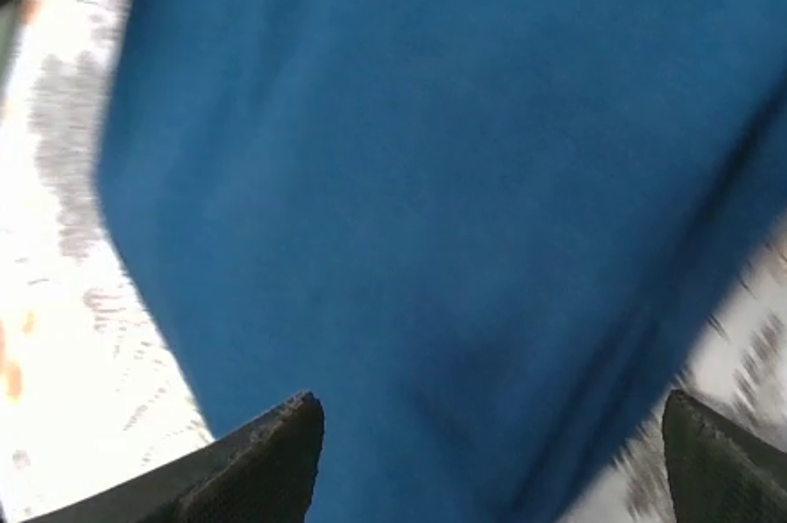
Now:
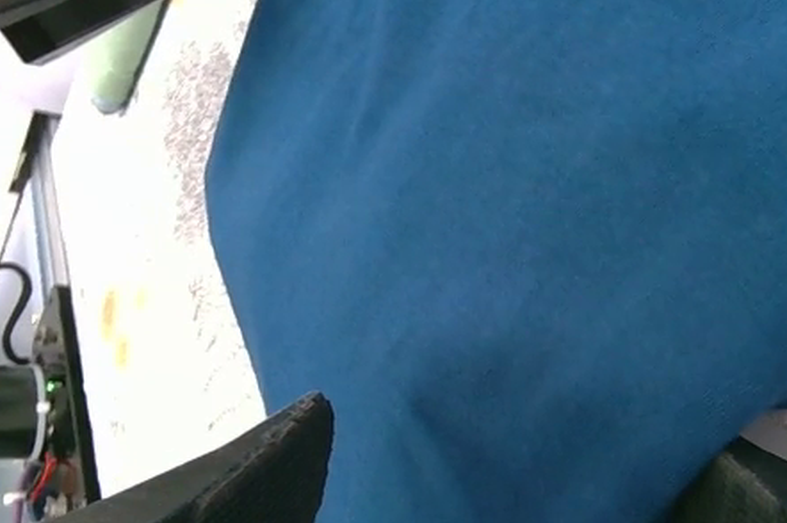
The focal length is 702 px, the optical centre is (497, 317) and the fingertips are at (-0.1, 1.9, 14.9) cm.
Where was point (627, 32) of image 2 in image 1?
out of view
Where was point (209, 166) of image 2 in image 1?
[96, 168]
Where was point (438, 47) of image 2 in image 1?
[317, 11]
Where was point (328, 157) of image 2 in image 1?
[223, 136]
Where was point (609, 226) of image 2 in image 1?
[499, 142]
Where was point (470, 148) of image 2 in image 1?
[362, 99]
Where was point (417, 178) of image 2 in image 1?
[317, 138]
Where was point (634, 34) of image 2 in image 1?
out of view
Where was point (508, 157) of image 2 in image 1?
[398, 99]
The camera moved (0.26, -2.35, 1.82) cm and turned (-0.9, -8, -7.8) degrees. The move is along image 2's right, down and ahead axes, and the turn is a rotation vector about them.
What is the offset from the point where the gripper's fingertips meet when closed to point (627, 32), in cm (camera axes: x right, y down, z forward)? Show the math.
Same point in image 1: out of view, so can't triangulate
Depth by eye ≈ 13.5 cm
Right of the camera = (x − centre x) × depth ÷ focal length = (627 − 497) × 13.5 ÷ 702 = 2.5 cm
Down from the camera = (y − centre y) × depth ÷ focal length = (32 − 317) × 13.5 ÷ 702 = -5.5 cm
From the fingertips = (right, down, depth) − fingertips = (2.5, -5.5, 13.5) − (-0.1, 1.9, 14.9) = (2.6, -7.4, -1.4) cm
Would closing now pinch that exact spot? no
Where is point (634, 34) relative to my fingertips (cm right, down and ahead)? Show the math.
Same point in image 1: out of view, so can't triangulate
Depth by eye ≈ 13.4 cm
Right of the camera = (x − centre x) × depth ÷ focal length = (634 − 497) × 13.4 ÷ 702 = 2.6 cm
Down from the camera = (y − centre y) × depth ÷ focal length = (34 − 317) × 13.4 ÷ 702 = -5.4 cm
From the fingertips = (right, down, depth) − fingertips = (2.6, -5.4, 13.4) − (-0.1, 1.9, 14.9) = (2.7, -7.3, -1.5) cm
Would closing now pinch that exact spot? no
